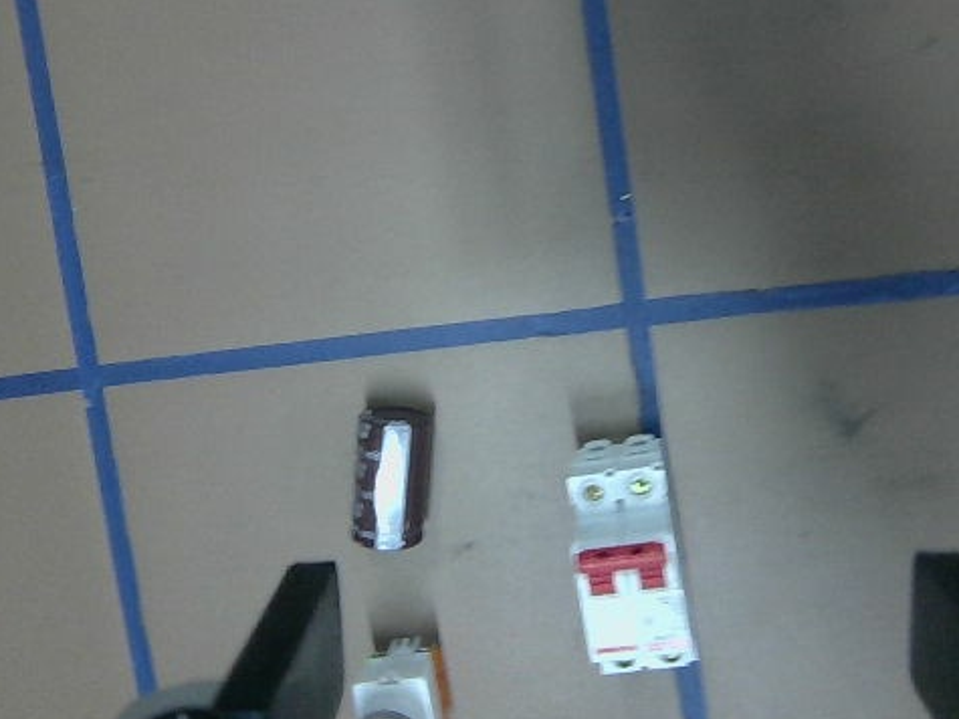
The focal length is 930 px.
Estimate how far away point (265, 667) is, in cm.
11.5
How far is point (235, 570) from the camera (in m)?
0.394
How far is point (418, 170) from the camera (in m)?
0.372
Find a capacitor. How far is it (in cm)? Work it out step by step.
Location: (392, 453)
Endpoints: (388, 550), (396, 407)
Apparent size = √((396 − 388)² + (550 − 407)²) = 143 px
True size ≈ 5.7 cm
Distance = focal length × true size ÷ apparent size = 930 × 5.7 ÷ 143 = 37.1 cm
